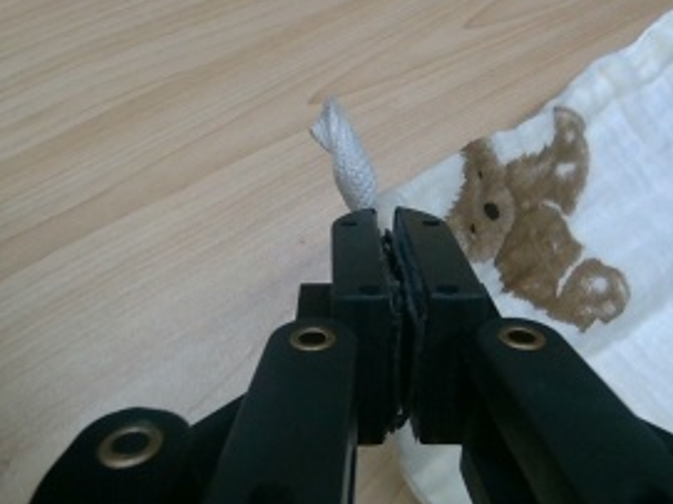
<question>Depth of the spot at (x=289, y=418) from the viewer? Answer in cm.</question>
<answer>6.1</answer>
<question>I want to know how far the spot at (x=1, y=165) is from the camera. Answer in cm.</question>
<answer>19.3</answer>
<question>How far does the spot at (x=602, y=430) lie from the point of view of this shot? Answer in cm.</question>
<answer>5.7</answer>
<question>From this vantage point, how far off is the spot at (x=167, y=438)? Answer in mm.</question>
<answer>61</answer>
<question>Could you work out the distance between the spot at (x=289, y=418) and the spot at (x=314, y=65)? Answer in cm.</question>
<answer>18.0</answer>
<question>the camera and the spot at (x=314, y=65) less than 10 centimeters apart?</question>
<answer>Nope.</answer>
